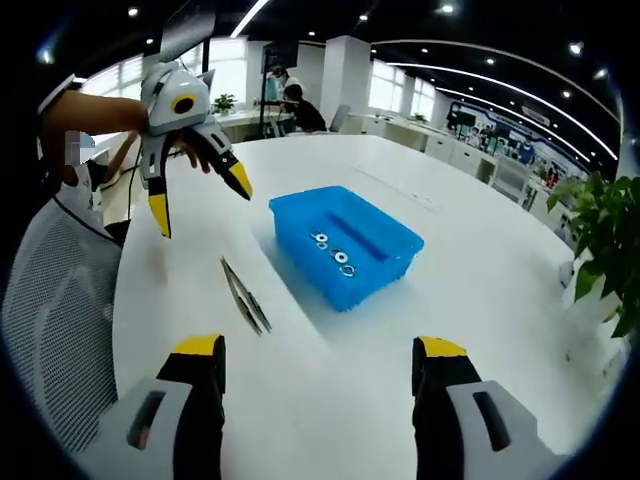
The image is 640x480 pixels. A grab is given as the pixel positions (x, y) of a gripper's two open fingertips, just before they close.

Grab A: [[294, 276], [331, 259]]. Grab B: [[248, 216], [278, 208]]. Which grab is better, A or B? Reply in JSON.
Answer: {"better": "A", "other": "misses"}

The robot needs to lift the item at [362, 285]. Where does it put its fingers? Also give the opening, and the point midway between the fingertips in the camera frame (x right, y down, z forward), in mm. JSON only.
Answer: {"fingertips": [[292, 281], [327, 250]], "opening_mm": 61, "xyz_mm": [-11, 21, 224]}

